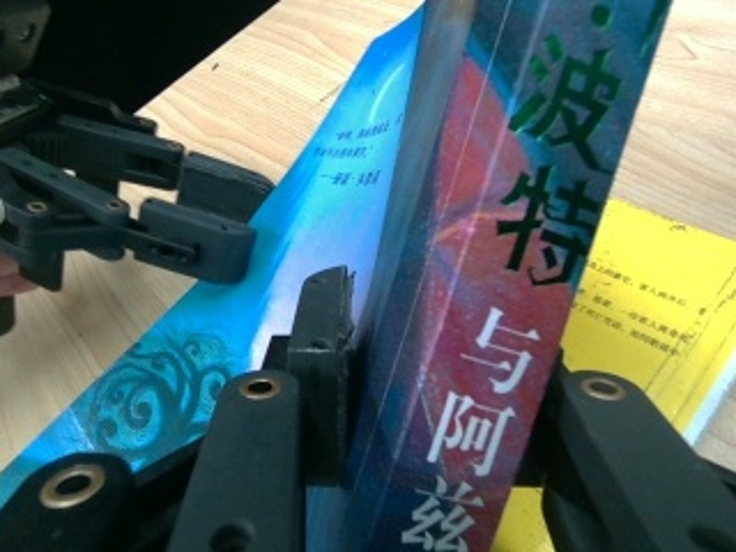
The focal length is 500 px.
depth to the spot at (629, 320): 0.156 m
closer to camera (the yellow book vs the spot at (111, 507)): the spot at (111, 507)
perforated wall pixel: not found
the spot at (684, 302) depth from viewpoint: 0.155 m
